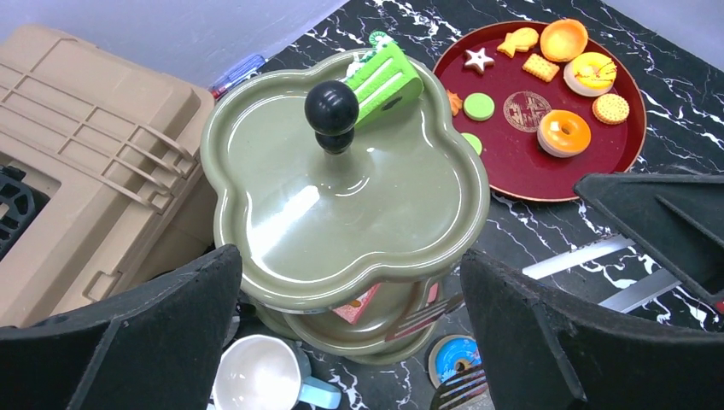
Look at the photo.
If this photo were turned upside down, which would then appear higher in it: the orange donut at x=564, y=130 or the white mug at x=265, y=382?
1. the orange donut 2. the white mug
2.

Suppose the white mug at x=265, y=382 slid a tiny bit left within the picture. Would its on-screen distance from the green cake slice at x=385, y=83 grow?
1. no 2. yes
2.

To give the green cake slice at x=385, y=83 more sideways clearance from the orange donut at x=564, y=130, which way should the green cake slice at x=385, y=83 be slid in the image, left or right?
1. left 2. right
1.

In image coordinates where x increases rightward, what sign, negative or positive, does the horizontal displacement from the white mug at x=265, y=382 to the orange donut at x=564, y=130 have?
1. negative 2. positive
2.

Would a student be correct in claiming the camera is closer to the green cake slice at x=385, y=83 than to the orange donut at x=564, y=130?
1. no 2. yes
2.

